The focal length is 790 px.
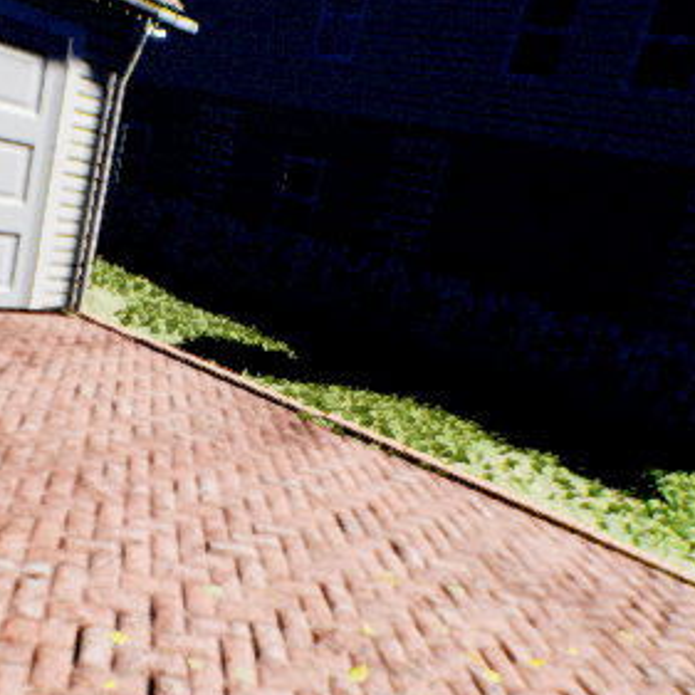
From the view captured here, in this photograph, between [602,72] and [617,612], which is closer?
[617,612]

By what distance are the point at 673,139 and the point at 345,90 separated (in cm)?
597

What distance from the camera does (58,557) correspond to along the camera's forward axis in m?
3.85

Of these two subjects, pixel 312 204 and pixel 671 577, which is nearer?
pixel 671 577

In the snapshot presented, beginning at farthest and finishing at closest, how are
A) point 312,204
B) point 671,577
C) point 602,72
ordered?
1. point 312,204
2. point 602,72
3. point 671,577

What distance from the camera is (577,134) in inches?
563

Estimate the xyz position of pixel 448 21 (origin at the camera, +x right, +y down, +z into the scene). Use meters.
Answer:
(1.61, -5.75, 15.30)

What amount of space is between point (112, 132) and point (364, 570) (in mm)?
5978

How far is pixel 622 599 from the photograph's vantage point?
5721 mm

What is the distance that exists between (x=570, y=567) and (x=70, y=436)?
3.74 metres

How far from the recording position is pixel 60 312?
9071 mm

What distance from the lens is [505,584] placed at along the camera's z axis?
17.5ft

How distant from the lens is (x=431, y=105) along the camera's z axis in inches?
609

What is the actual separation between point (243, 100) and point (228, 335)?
30.5ft

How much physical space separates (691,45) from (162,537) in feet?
41.8

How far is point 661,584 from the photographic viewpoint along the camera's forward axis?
6.25m

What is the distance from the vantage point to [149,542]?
433cm

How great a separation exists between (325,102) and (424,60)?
2.11m

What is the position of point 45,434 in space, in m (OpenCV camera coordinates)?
(-2.19, 0.63, 5.38)

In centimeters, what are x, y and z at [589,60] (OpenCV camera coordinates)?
(368, -453, 1419)

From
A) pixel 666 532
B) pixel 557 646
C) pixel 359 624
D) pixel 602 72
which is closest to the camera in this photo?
pixel 359 624

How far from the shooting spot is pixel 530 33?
14.7 metres

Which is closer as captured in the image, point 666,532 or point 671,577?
point 671,577
